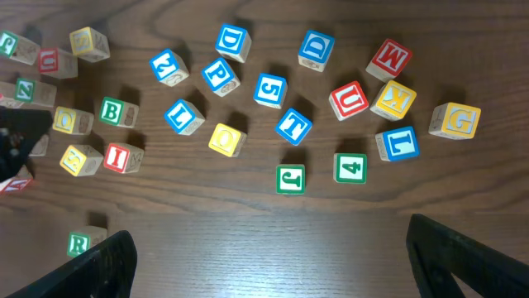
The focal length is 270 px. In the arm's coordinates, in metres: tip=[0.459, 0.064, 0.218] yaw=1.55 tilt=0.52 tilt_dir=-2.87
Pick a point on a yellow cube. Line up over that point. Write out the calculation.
Yellow cube: at (228, 139)
Where the gripper would land: (292, 193)
Gap right in the picture ≈ -0.071 m
Gap up in the picture ≈ 0.058 m
Picture right, in the arm's axes = (cos(yaw), sin(yaw)) = (cos(1.55), sin(1.55)) = (0.021, 1.000)
Picture up, in the arm's axes = (-sin(yaw), cos(yaw)) = (-1.000, 0.021)
Move = gap right × picture right + gap up × picture up = -0.071 × (0.021, 1.000) + 0.058 × (-1.000, 0.021) = (-0.059, -0.070) m
New position = tip + move = (0.459, 0.064) + (-0.059, -0.070) = (0.400, -0.006) m
Distance to move = √((-0.059)² + (-0.070)²) = 0.092 m
Lined up to begin with (within 0.02 m)? 0.092 ≥ 0.02, so no
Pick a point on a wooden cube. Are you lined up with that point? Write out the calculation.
Wooden cube: at (88, 41)
Where the gripper would land: (292, 193)
Gap right in the picture ≈ -0.251 m
Gap up in the picture ≈ 0.181 m
Picture right, in the arm's axes = (cos(yaw), sin(yaw)) = (cos(1.55), sin(1.55)) = (0.021, 1.000)
Picture up, in the arm's axes = (-sin(yaw), cos(yaw)) = (-1.000, 0.021)
Move = gap right × picture right + gap up × picture up = -0.251 × (0.021, 1.000) + 0.181 × (-1.000, 0.021) = (-0.186, -0.247) m
New position = tip + move = (0.459, 0.064) + (-0.186, -0.247) = (0.273, -0.183) m
Distance to move = √((-0.186)² + (-0.247)²) = 0.309 m
Lined up (within 0.02 m)? 0.309 ≥ 0.02, so no
